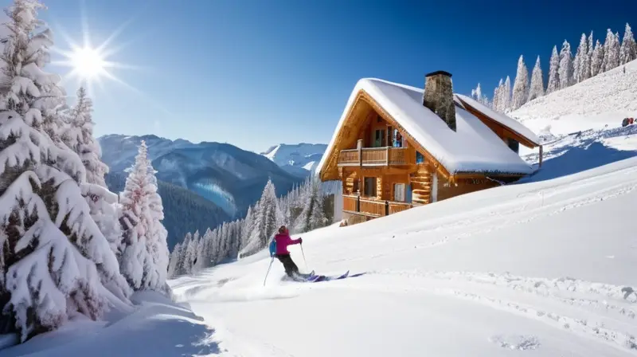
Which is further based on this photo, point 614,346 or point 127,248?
point 127,248

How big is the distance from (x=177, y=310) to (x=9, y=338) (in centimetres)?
307

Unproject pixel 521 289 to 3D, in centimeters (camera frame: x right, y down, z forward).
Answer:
(330, 181, 523)

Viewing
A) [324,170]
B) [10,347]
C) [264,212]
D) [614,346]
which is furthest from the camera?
[264,212]

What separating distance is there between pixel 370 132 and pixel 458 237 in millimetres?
14902

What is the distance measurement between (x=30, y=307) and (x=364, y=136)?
813 inches

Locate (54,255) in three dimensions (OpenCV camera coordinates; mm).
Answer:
(-4026, 1172, 4898)

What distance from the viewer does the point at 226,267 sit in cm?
1811

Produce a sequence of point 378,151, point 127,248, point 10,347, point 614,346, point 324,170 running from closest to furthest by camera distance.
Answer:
1. point 614,346
2. point 10,347
3. point 127,248
4. point 378,151
5. point 324,170

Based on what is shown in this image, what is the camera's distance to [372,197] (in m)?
22.6

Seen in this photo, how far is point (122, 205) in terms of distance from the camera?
10.6 meters

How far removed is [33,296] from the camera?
15.2 ft

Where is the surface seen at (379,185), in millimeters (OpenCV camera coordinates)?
(4066, 452, 21438)

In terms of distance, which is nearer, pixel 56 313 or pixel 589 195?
pixel 56 313

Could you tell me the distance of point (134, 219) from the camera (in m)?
10.3

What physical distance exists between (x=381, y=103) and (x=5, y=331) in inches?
703

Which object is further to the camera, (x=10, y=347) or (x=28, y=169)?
(x=28, y=169)

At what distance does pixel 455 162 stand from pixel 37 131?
15387 millimetres

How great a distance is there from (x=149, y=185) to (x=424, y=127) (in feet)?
44.5

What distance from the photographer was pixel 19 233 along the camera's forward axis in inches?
196

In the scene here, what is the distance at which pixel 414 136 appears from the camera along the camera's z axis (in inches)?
675

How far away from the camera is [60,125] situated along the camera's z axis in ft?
20.4

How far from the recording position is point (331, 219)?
75125 mm
